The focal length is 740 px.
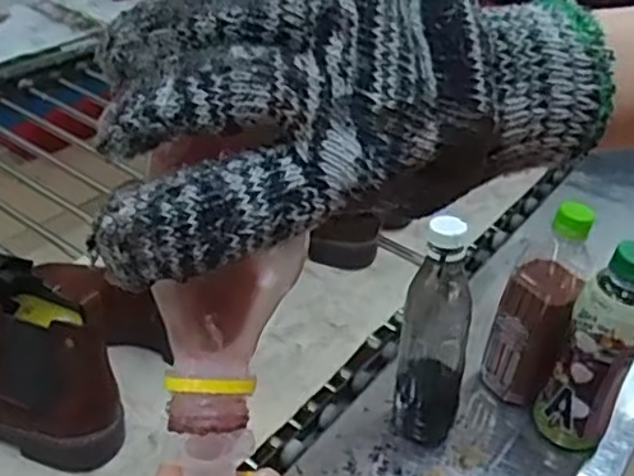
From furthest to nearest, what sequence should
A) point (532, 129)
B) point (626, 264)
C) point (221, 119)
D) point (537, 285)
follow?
point (537, 285), point (626, 264), point (532, 129), point (221, 119)

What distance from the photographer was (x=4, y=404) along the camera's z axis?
0.614 meters

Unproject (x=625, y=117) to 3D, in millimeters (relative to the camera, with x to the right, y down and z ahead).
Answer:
(122, -48, 293)

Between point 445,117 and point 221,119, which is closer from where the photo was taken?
point 221,119

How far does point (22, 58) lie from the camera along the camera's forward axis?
1.228 metres

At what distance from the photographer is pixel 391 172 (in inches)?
9.00

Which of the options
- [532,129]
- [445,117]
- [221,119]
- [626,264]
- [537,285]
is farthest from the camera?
[537,285]

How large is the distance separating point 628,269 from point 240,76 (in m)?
0.464

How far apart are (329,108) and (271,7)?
0.110 ft

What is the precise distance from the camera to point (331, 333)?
0.804m

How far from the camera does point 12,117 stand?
3.755ft

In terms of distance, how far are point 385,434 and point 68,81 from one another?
0.858 metres

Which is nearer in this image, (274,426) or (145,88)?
(145,88)

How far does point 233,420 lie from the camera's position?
241 mm

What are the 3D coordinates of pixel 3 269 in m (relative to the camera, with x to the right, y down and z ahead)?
(-0.246, 0.025, 0.580)

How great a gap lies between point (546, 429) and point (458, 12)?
525 millimetres

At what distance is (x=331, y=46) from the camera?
8.80 inches

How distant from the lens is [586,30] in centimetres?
26.9

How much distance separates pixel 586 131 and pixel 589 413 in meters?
0.438

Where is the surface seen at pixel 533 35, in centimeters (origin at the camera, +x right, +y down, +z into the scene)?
(7.8, -7.3, 26.7)

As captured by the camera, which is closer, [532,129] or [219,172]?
[219,172]

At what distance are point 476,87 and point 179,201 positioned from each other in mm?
102

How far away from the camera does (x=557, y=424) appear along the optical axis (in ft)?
2.166
